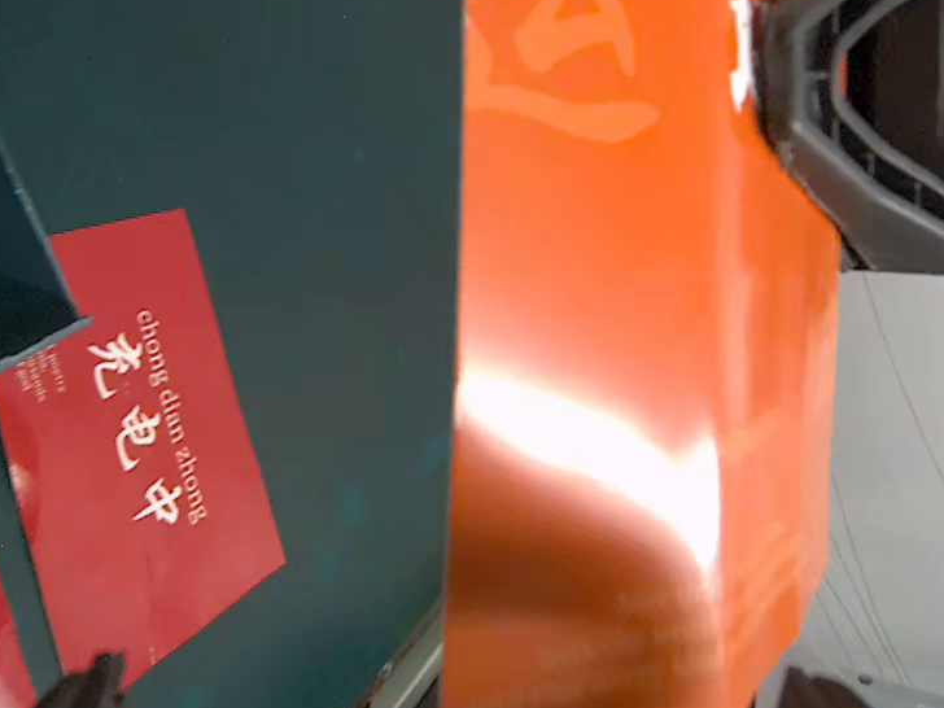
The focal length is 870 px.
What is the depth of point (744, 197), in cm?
10.3
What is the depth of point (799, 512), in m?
0.128
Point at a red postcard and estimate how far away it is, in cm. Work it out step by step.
Pixel: (135, 468)
Opposite edges: (70, 234), (182, 643)
Span in the image = √((182 - 70)² + (643 - 234)²) = 424 px
Real span ≈ 13.6 cm
Distance from the camera = focal length · real span / span in the image = 870 · 13.6 / 424 = 27.9 cm
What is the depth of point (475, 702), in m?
0.094
